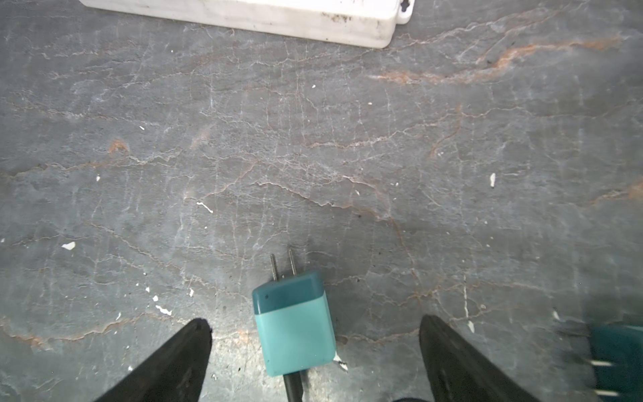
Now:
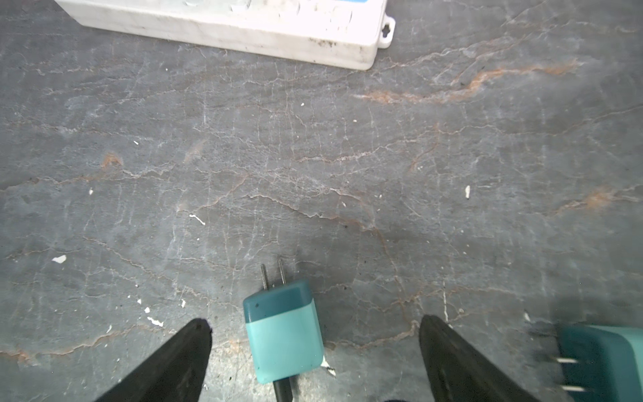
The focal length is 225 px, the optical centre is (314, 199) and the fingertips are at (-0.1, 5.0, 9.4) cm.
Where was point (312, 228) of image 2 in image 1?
[323, 217]
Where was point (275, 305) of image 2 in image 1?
[285, 297]
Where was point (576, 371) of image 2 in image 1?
[611, 374]
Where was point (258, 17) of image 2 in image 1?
out of view
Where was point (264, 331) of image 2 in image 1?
[273, 323]
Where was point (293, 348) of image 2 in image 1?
[303, 341]
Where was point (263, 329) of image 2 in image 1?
[272, 321]
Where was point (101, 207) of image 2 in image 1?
[108, 194]
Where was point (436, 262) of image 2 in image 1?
[456, 254]
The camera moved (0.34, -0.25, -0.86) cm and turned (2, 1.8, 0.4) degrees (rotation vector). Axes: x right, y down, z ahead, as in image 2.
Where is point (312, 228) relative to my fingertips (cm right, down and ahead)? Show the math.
In image 1: (323, 217)
Lens distortion: small
Without the rotation = (323, 217) rotated by (-2, -1.8, -0.4) degrees = (316, 225)
Shift in x = 316 - 312 = 4 px, too small to triangulate
Depth: about 16.9 cm
Right of the camera: about -0.2 cm
Down from the camera: about 2.0 cm
Offset = (right, down, depth) - fingertips = (-0.2, 2.0, 16.9) - (-0.1, 5.0, 9.4) = (-0.1, -3.0, 7.5) cm
Between the fingers? no
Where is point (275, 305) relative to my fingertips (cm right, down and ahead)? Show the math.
In image 1: (285, 297)
Lens distortion: small
Without the rotation = (285, 297) rotated by (-2, -1.8, -0.4) degrees = (278, 307)
Shift in x = 278 - 275 = 3 px, too small to triangulate
Depth: about 13.6 cm
Right of the camera: about -2.3 cm
Down from the camera: about 6.0 cm
Offset = (right, down, depth) - fingertips = (-2.3, 6.0, 13.6) - (-0.1, 5.0, 9.4) = (-2.2, 1.0, 4.2) cm
Between the fingers? no
